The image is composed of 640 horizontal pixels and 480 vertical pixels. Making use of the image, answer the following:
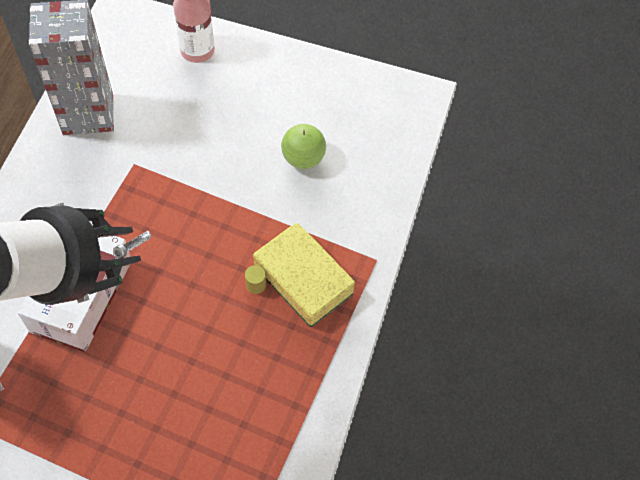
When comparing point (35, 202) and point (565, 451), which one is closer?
point (35, 202)

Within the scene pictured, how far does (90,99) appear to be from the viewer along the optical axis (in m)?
1.221

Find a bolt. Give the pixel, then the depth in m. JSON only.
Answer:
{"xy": [123, 249], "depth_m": 0.885}

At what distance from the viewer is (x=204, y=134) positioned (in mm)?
1291

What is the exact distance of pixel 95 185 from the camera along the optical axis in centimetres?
124.8

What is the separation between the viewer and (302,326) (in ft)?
3.808

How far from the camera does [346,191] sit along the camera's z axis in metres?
1.255

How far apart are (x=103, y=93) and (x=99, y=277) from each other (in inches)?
9.90

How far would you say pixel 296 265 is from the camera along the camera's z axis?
116.1 centimetres

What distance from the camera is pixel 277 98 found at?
4.337 ft

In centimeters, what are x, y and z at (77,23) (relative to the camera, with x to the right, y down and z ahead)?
(-28.8, -25.7, 113.3)

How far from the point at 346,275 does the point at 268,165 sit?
208 millimetres

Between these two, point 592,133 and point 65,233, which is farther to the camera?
point 592,133

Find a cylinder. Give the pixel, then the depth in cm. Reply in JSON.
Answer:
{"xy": [255, 279], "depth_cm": 115.5}

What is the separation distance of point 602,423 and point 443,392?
33.6 cm

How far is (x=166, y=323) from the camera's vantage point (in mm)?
1158

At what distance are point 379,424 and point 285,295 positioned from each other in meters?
0.894

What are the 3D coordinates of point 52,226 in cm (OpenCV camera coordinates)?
(-22.5, -1.1, 80.2)

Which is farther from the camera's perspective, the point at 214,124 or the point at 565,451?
the point at 565,451
